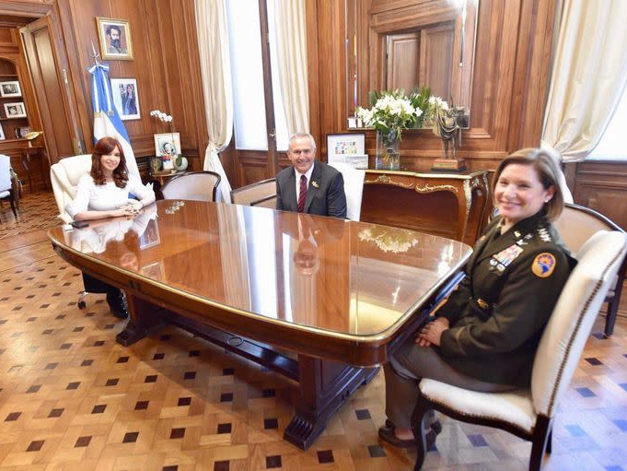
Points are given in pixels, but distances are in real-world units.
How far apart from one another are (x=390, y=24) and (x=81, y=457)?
12.4 feet

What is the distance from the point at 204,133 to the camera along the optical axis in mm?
5243

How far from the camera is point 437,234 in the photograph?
148 inches

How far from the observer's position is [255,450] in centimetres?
171

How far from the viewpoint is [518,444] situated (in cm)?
168

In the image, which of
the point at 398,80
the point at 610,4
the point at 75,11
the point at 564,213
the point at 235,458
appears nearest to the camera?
the point at 235,458

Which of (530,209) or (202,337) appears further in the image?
(202,337)

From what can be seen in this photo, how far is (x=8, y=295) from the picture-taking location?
11.1 feet

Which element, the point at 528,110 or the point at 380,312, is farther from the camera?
the point at 528,110

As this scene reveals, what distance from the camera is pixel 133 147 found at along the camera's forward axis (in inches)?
204

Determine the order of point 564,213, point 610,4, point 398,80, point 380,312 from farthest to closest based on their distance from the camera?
point 398,80 > point 610,4 > point 564,213 > point 380,312

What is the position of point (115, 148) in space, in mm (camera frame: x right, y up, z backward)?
(-1342, 586, -2695)

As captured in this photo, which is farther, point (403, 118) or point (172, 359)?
point (403, 118)

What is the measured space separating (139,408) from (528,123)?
3270 mm

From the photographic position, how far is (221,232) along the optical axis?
215 cm

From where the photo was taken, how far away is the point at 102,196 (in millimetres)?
2707

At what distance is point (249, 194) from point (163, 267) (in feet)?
5.58

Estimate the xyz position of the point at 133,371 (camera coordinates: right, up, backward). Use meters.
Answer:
(-1.04, -0.78, -2.29)

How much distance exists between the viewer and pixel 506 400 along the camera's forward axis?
1.29 metres

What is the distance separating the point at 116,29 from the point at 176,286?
470 centimetres

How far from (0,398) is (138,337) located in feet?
2.45

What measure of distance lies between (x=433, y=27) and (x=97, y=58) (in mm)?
3827

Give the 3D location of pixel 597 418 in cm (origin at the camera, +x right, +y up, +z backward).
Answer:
(126, -82, -182)
